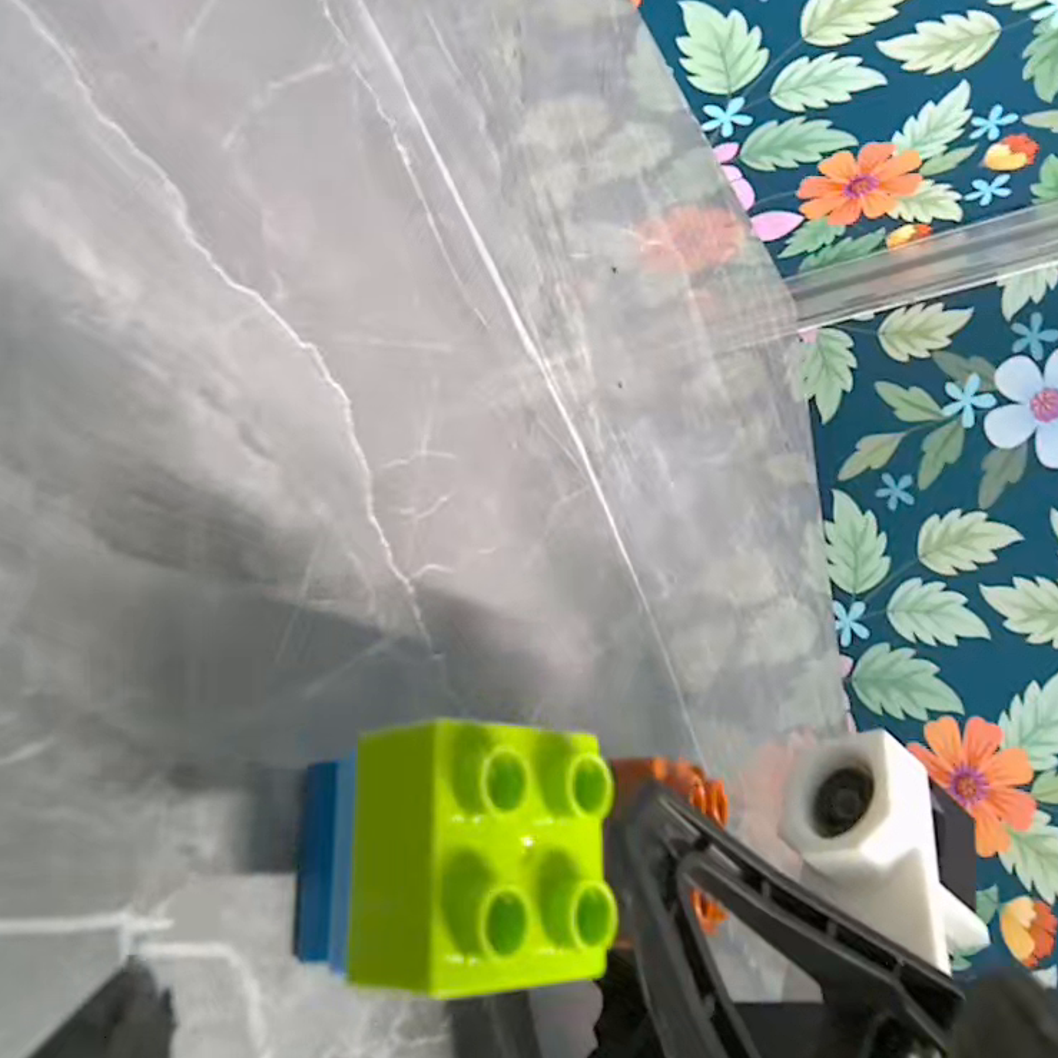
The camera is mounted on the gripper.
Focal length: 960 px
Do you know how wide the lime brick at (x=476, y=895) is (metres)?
about 0.034 m
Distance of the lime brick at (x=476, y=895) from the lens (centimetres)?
about 11.8 cm
